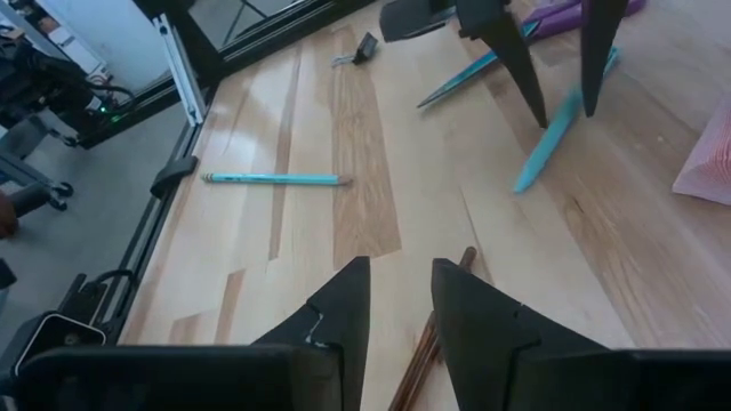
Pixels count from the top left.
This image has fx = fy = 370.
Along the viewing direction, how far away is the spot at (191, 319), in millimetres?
Around 261 millimetres.
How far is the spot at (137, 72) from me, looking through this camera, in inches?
Around 125.2 inches.
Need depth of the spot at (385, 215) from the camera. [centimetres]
Around 24.5 centimetres.
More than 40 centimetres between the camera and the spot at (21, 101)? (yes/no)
Yes.
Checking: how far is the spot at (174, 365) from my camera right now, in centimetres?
Around 3.5 centimetres.
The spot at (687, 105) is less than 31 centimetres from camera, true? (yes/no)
Yes.
